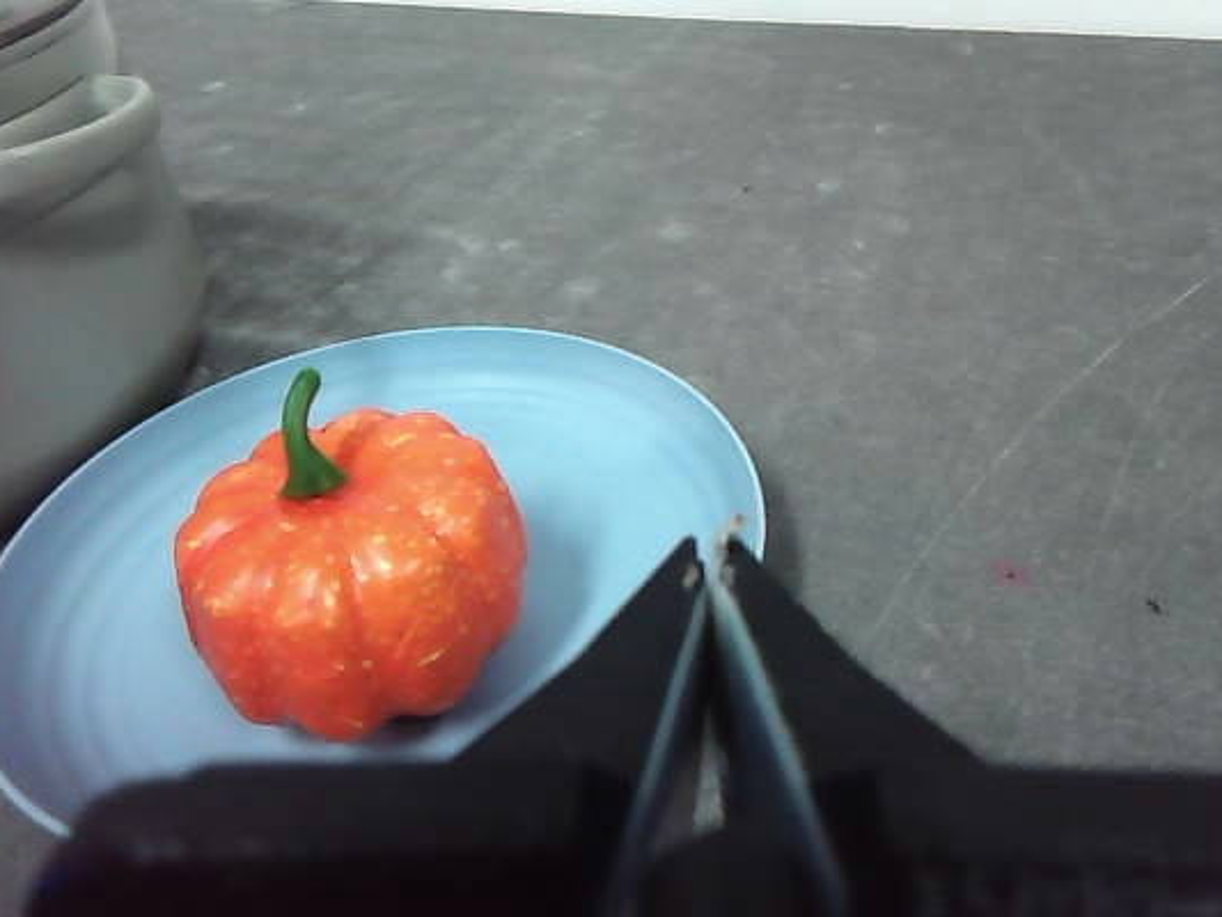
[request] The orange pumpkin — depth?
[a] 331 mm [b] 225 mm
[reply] b
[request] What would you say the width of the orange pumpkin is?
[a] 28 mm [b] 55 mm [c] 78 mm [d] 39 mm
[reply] c
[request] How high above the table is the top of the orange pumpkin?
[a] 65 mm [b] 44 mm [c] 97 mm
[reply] a
